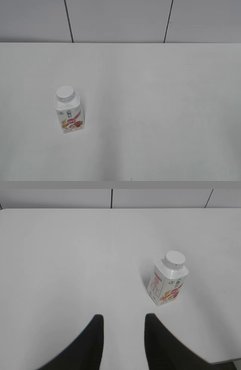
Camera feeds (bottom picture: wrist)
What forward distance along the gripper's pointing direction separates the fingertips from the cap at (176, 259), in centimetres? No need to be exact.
Depth-wise, along the approach, the cap at (176, 259) lies in front of the fingers by 24 cm.

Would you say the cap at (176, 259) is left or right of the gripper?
Horizontally, the cap at (176, 259) is offset from the gripper to the right.

